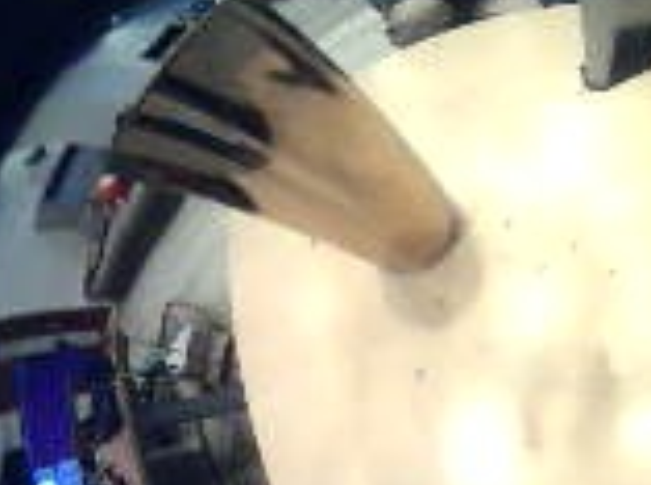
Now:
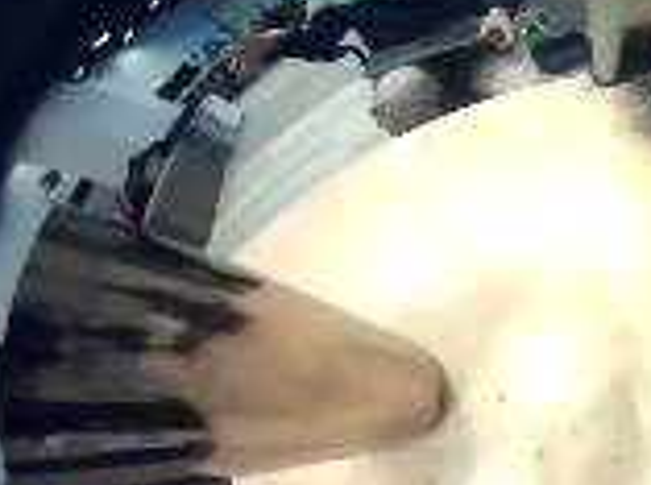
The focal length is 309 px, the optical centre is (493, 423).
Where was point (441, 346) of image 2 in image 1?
[453, 188]
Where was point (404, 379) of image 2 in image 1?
[427, 181]
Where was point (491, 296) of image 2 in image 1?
[498, 148]
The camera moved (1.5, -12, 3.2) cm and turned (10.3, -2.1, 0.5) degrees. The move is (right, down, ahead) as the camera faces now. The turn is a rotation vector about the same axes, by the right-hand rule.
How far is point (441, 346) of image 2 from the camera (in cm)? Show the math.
Match in image 1: (453, 188)
Lens distortion: too large to triangulate
Depth ≈ 28.0 cm
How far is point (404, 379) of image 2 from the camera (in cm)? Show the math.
Match in image 1: (427, 181)
Lens distortion: too large to triangulate
Depth ≈ 20.2 cm
